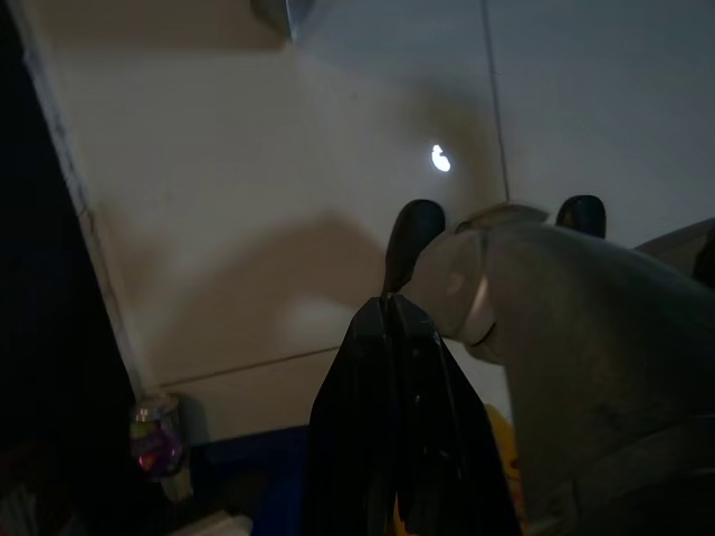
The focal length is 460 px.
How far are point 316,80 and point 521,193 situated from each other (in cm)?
30.9

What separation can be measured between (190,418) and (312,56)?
488 mm

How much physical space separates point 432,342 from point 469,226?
0.839 feet

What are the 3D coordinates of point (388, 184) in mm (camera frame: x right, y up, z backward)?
(35, 107, -594)

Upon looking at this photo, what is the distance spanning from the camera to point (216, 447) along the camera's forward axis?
0.602 meters

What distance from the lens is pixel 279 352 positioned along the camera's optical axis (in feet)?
2.026

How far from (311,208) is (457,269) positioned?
1.170 feet

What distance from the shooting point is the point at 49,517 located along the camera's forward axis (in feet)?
1.672

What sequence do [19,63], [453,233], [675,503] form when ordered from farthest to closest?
1. [19,63]
2. [453,233]
3. [675,503]

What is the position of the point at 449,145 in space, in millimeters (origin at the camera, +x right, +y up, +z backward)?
(116, 159, -595)

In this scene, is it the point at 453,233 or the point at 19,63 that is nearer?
the point at 453,233

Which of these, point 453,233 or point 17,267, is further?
point 17,267

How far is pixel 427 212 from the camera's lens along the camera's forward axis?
0.592 meters

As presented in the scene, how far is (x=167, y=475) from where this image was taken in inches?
21.46

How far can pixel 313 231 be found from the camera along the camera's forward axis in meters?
0.595

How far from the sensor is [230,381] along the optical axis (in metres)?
0.608

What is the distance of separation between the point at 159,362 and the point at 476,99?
1.759 ft

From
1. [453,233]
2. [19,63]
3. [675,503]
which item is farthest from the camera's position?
[19,63]

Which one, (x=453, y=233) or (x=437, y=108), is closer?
(x=453, y=233)

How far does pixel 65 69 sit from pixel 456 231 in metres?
0.493

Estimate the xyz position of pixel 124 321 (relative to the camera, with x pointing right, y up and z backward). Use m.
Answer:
(-0.301, -0.069, -0.574)

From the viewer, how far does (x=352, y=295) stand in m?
0.619

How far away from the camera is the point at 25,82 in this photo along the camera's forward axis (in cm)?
51.1
